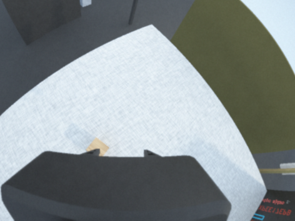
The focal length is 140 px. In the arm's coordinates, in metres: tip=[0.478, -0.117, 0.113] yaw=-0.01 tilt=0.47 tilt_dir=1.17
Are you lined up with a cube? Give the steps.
Cube: at (98, 145)
Where the gripper would land: (116, 150)
Offset right in the picture ≈ -0.030 m
Offset up in the picture ≈ 0.007 m
Picture right, in the arm's axes = (cos(yaw), sin(yaw)) = (cos(-0.01), sin(-0.01)) = (1.000, -0.010)
Picture up, in the arm's axes = (-sin(yaw), cos(yaw)) = (0.010, 1.000)
Move = offset right × picture right + offset up × picture up = -0.030 × (1.000, -0.010) + 0.007 × (0.010, 1.000) = (-0.030, 0.007) m
New position = tip + move = (0.478, -0.117) + (-0.030, 0.007) = (0.448, -0.110) m
Distance to move = √((-0.030)² + 0.007²) = 0.031 m
Lined up (within 0.02 m)? 0.031 ≥ 0.02, so no
